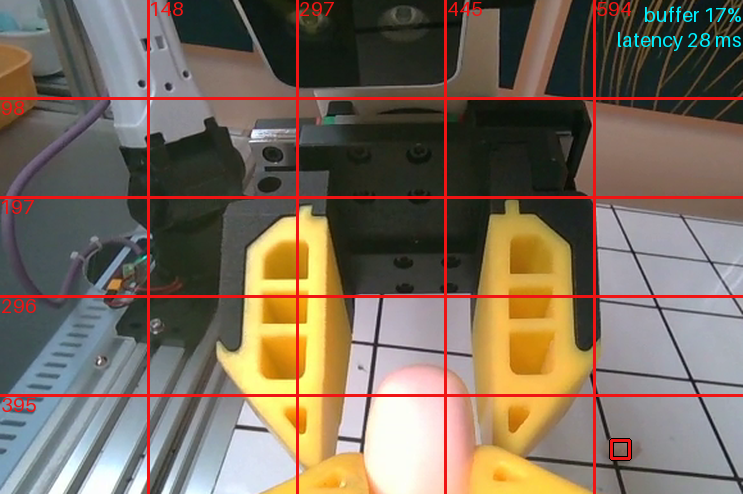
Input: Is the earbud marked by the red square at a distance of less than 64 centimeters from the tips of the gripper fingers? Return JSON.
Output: {"answer": true}
